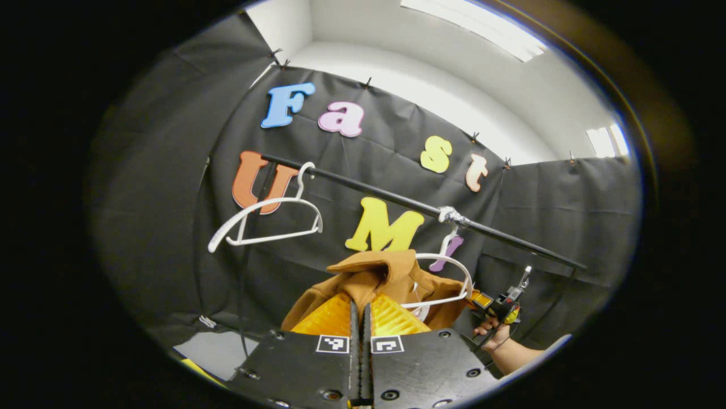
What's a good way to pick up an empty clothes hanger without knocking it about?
Grip it gently and lift the hook clear.
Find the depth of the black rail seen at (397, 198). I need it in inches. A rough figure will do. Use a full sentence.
Measured from the camera, the black rail seen at (397, 198) is 12 inches away.
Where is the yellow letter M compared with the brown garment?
The yellow M is above the brown garment, on the dark curtain behind it.
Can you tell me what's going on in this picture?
A gripper with yellow fingers is at a brown garment near a clothes rail with white hangers, in front of a dark curtain decorated with colourful letters, while a hand holds a device at the right.
